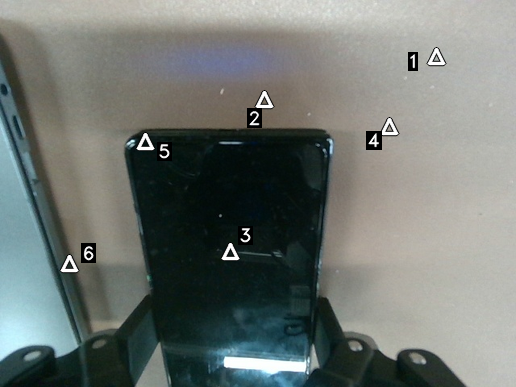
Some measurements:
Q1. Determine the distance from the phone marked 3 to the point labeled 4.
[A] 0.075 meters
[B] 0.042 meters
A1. [A] 0.075 meters

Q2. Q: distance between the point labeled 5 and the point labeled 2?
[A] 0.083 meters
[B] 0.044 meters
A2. [B] 0.044 meters

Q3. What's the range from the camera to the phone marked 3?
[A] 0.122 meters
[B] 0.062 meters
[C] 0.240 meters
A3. [A] 0.122 meters

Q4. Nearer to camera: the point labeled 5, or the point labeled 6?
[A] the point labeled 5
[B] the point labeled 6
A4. [A] the point labeled 5

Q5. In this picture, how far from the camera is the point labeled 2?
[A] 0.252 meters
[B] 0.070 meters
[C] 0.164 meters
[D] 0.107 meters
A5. [D] 0.107 meters

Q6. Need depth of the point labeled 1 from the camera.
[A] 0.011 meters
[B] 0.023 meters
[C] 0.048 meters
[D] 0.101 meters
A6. [D] 0.101 meters

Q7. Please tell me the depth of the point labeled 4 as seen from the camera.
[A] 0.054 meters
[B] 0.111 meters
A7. [B] 0.111 meters

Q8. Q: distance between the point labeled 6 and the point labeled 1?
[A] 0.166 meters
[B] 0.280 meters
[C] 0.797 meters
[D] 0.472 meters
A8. [A] 0.166 meters

